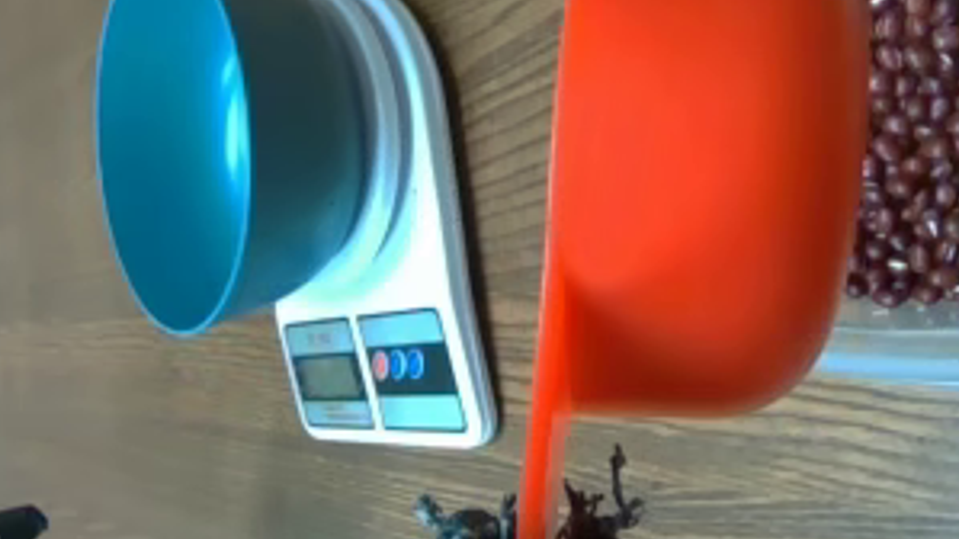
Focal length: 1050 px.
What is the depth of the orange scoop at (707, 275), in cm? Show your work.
Physical span ~ 2.6 cm
Opposite edges: (547, 261), (838, 287)
Span in the image = sqrt((838 - 547)**2 + (287 - 261)**2) = 292 px
Depth = focal length * physical span / span in the image = 1050 * 2.6 / 292 = 9.3 cm
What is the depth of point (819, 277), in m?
0.090
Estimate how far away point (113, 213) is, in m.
0.498
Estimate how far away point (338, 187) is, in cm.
42.0
